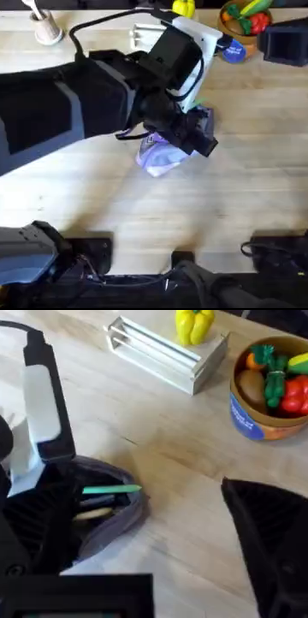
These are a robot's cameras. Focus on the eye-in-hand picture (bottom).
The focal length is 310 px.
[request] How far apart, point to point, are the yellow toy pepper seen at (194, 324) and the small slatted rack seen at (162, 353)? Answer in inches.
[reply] 3.5 in
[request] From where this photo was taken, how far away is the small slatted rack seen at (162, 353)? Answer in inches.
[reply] 21.2 in
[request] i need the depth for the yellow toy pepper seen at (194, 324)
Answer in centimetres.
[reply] 46.4 cm
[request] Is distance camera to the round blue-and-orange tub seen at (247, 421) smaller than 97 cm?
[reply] yes
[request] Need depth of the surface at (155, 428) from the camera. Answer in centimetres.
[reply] 52.5 cm
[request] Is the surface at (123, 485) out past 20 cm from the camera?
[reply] yes
